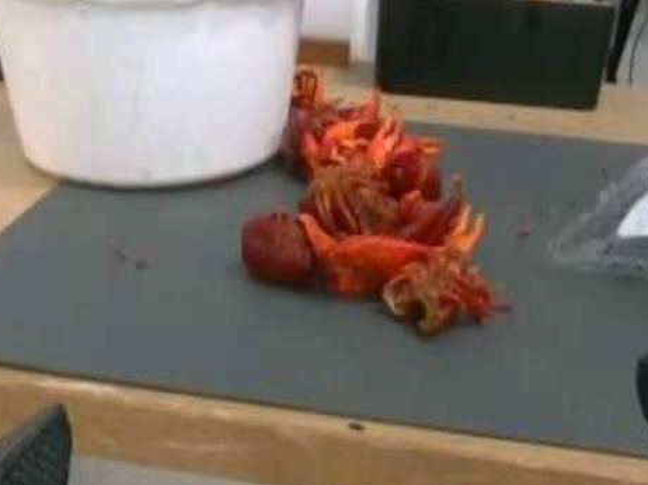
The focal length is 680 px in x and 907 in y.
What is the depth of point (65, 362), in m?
0.271
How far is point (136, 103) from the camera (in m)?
0.396
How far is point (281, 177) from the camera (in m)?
0.455
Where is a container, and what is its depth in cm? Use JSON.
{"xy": [146, 65], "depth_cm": 38.6}
